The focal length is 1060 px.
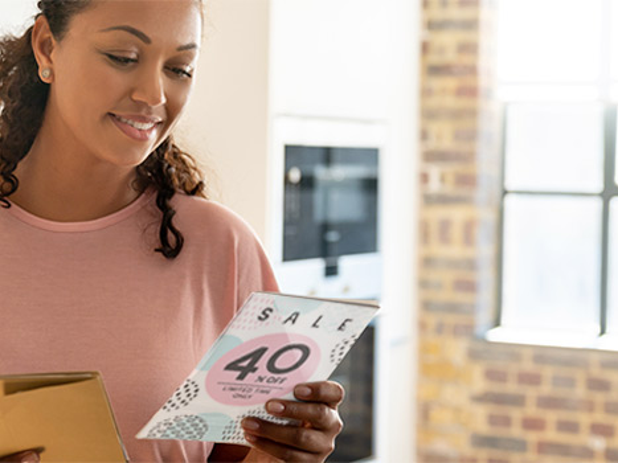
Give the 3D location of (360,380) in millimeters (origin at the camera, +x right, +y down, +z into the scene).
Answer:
(172, 495, 3529)

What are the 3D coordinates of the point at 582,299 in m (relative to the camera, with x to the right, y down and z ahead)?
(1.10, 0.27, 4.24)

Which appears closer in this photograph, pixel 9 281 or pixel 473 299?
pixel 9 281

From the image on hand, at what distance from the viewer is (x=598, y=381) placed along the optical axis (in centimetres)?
404

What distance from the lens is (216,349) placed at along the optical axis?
0.73m

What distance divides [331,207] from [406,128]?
935mm

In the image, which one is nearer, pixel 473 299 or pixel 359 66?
pixel 359 66

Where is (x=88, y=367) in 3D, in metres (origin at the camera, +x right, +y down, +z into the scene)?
(-0.17, 0.11, 0.83)

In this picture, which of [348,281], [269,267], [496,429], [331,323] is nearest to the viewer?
[331,323]

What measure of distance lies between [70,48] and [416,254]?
3618 millimetres

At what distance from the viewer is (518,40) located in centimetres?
434

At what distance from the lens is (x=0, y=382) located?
63 centimetres

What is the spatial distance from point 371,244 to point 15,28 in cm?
291

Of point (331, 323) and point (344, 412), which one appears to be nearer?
point (331, 323)

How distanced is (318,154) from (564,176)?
4.92 feet

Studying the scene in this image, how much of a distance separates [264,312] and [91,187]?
20 cm

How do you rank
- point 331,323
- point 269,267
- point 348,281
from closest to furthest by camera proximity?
point 331,323, point 269,267, point 348,281

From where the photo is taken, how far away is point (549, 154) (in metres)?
4.32

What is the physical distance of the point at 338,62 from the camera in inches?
133

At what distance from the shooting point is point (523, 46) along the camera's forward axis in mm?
4333

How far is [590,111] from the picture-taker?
4243 mm

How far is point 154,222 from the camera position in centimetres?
86

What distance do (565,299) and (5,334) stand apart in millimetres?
3693
